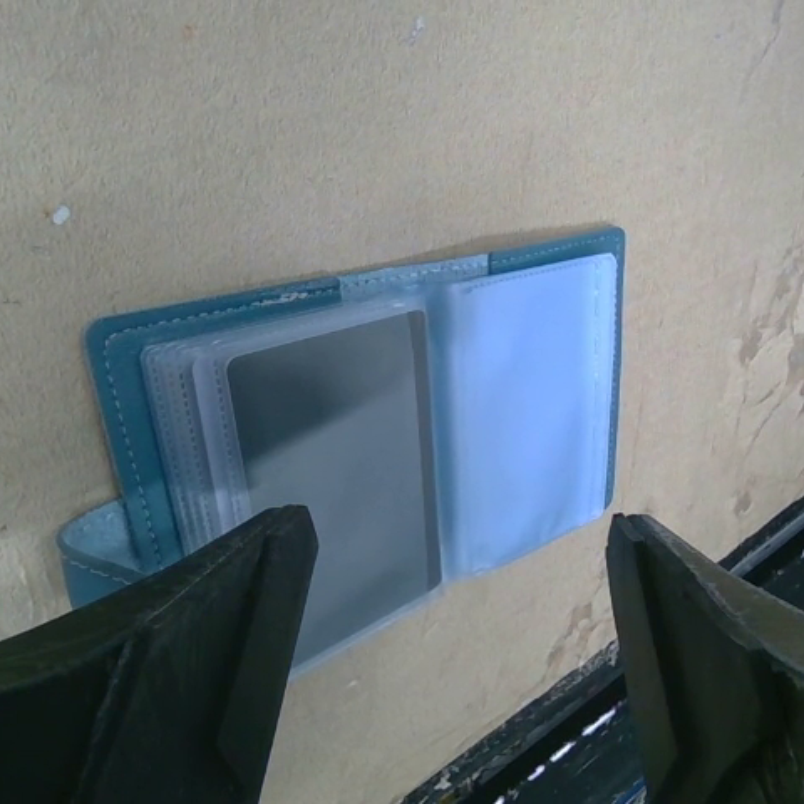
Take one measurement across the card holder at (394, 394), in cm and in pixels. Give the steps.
Actual size: about 15.7 cm
Edge pixels: (87, 514), (615, 421)
Size in pixels = sqrt((615 - 87)^2 + (514 - 421)^2) = 536 px
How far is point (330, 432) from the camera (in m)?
0.175
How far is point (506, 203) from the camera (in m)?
0.205
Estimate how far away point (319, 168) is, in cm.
16.9
